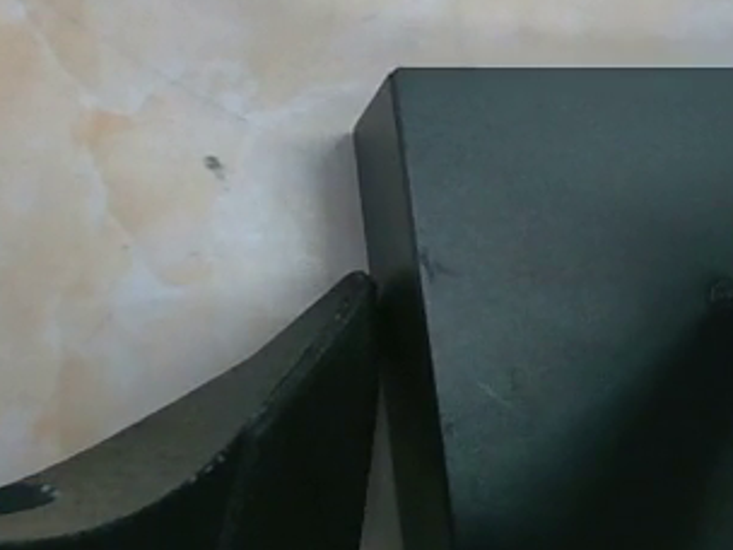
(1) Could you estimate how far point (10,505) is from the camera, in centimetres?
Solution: It's 8.1 centimetres away.
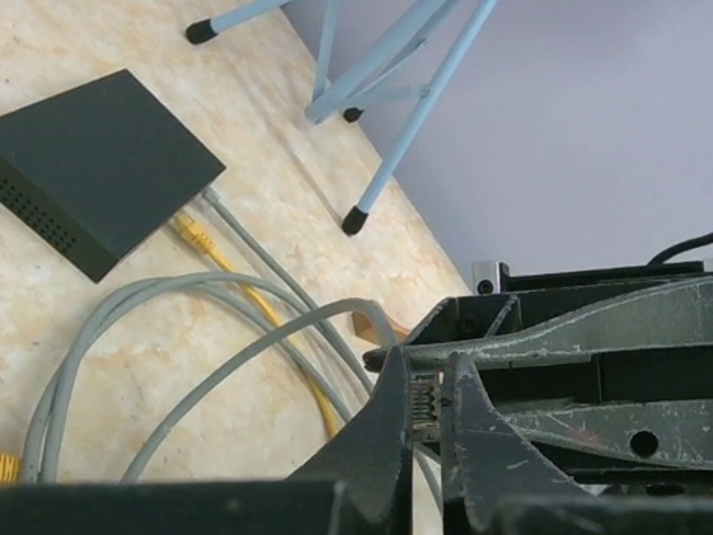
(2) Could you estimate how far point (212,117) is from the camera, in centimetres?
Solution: It's 60.0 centimetres away.
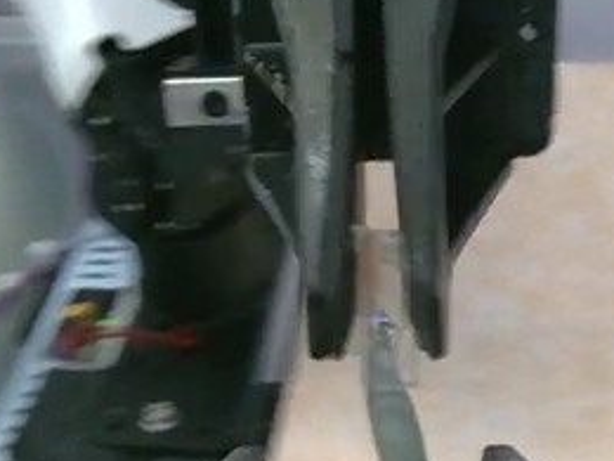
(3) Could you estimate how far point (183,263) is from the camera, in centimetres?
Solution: It's 47.6 centimetres away.
